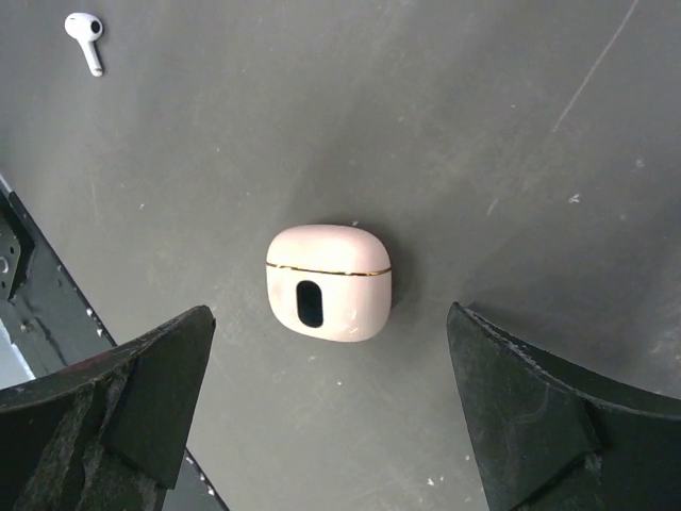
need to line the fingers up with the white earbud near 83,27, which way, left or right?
left
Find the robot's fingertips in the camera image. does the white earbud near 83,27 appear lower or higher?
higher
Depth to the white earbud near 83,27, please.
228 millimeters
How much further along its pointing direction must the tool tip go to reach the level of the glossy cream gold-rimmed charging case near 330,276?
12 millimeters
